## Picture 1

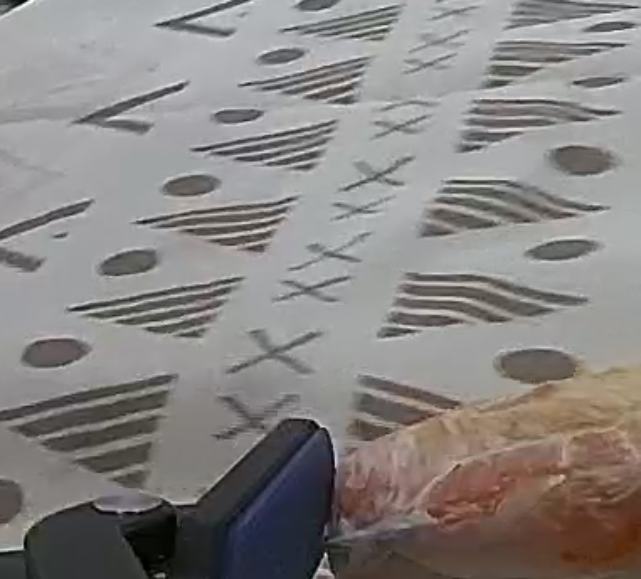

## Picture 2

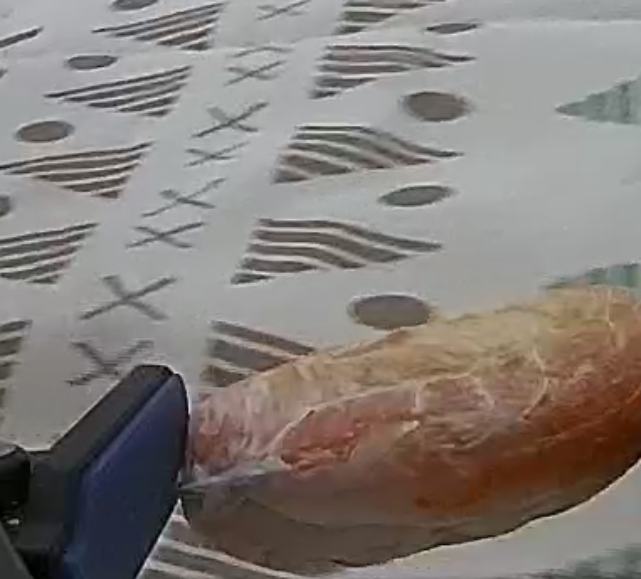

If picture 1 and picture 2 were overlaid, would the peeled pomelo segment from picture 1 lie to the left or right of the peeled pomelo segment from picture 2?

right

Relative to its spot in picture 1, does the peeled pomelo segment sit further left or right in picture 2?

left

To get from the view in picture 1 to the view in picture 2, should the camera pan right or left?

right

